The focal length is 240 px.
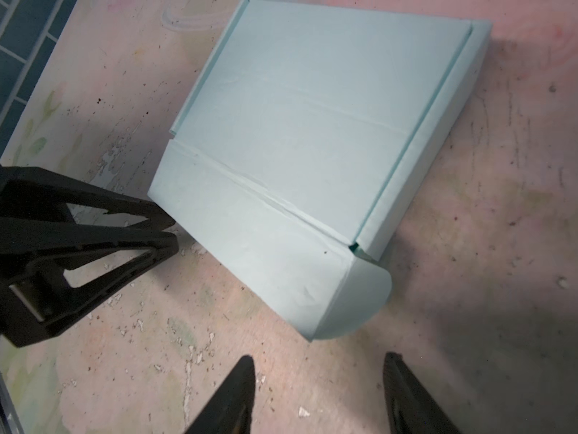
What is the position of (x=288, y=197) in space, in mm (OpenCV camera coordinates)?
(1, -8, 118)

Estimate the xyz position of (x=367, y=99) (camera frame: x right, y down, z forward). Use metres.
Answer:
(0.037, -0.050, 0.111)

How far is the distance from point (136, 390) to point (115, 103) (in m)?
0.297

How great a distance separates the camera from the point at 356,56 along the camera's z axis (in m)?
0.120

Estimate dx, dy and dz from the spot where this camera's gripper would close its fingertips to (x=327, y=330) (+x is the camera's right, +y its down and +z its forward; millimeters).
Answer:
(7, -10, 8)

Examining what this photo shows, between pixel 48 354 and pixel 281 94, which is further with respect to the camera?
pixel 48 354

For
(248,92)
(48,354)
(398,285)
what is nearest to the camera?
(398,285)

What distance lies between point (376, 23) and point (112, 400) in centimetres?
30.3

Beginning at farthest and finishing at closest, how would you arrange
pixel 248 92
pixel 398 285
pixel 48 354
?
pixel 48 354, pixel 248 92, pixel 398 285

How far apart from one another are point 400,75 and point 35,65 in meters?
0.699

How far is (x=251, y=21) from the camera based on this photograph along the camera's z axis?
16.7cm

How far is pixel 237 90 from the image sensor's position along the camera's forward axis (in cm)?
15.6

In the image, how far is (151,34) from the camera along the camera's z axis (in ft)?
1.066

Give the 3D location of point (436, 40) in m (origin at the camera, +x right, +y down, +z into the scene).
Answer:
(0.064, -0.071, 0.102)

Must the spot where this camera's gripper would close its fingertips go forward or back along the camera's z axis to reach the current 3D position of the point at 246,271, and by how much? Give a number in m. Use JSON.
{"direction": "forward", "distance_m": 0.029}

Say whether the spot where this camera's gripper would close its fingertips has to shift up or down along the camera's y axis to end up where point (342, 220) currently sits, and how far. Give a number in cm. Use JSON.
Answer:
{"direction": "up", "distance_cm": 5.2}

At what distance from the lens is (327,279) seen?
0.326 ft

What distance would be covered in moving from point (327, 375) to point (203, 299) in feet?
0.334

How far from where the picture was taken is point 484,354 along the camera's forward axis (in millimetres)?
98

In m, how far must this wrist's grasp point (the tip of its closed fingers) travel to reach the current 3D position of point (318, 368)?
0.048

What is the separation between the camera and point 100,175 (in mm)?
301

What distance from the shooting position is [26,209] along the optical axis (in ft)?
0.534

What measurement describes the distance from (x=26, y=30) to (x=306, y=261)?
704mm

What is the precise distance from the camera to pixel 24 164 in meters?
0.417

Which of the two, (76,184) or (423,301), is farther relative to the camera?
(76,184)

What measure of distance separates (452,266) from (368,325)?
0.168 ft

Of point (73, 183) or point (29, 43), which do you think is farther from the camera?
point (29, 43)
